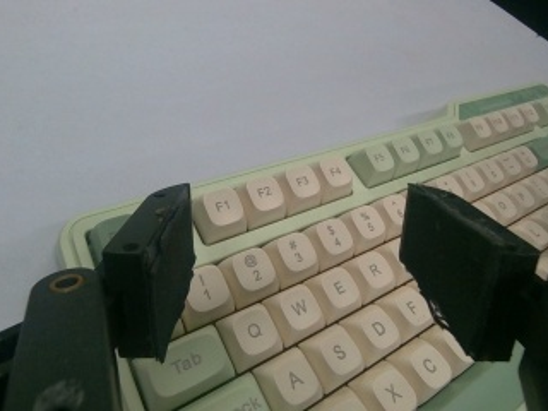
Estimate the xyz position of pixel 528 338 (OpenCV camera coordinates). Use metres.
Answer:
(0.045, 0.024, 0.067)

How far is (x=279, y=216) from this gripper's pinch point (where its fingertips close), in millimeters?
41

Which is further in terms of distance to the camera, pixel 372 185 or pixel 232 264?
pixel 372 185

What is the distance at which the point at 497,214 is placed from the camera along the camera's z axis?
0.190 meters

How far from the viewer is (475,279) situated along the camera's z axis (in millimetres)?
75

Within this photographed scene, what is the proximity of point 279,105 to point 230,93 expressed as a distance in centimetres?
3.4

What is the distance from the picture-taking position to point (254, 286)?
128mm

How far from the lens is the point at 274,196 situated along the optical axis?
150 mm

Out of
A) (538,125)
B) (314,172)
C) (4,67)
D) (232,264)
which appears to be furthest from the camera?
(538,125)

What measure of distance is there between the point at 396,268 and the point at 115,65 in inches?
8.05

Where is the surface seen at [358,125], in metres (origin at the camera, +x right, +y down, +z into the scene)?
(0.058, -0.055, 0.260)

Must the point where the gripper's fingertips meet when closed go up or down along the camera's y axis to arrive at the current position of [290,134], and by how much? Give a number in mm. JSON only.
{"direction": "up", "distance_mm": 47}

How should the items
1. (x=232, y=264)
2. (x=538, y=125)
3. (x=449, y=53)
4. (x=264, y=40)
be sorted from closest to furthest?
(x=232, y=264)
(x=538, y=125)
(x=264, y=40)
(x=449, y=53)

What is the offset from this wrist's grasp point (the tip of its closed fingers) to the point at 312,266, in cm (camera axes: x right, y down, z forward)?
(0.9, 2.1, 2.9)

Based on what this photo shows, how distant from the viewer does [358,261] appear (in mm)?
149

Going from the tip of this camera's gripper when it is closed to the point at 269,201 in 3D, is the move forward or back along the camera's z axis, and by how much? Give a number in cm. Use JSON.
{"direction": "forward", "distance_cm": 3.6}

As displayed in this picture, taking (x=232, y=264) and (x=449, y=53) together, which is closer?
(x=232, y=264)

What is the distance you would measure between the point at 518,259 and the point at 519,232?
14.5 centimetres

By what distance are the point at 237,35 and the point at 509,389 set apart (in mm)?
277

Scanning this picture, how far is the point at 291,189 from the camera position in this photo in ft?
0.505

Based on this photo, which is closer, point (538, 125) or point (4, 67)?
point (4, 67)

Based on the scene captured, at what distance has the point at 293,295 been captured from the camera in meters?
0.132

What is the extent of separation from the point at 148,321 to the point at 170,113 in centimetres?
17.2

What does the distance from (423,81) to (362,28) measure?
0.268ft

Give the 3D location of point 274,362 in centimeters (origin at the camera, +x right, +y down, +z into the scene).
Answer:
(0.0, 5.0, 12.0)

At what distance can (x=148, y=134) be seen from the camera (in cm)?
20.4

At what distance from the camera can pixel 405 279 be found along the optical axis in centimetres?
15.5
